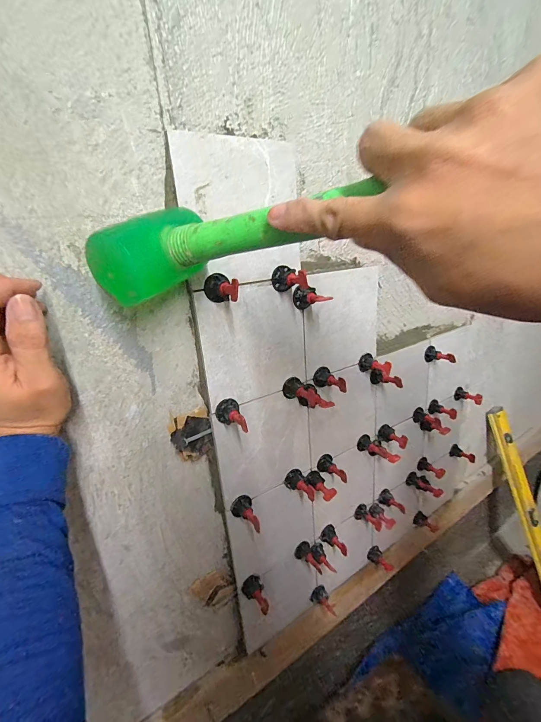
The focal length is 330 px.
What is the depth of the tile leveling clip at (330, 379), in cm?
46.7
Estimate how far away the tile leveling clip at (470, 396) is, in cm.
70.9
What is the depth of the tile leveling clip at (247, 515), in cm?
44.0
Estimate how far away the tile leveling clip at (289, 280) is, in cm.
39.0
